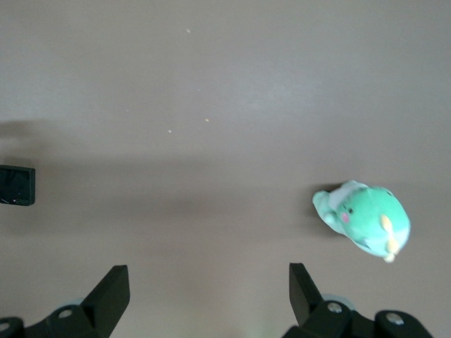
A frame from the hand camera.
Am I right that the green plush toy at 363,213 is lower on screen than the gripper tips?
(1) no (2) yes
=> (1) no
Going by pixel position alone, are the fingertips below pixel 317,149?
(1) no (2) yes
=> (2) yes
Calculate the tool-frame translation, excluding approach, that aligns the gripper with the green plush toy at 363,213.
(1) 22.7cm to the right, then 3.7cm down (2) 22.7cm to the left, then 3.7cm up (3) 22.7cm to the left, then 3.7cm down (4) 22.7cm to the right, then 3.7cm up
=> (1) 22.7cm to the right, then 3.7cm down
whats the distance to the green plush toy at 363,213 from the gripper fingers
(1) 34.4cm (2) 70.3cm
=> (1) 34.4cm
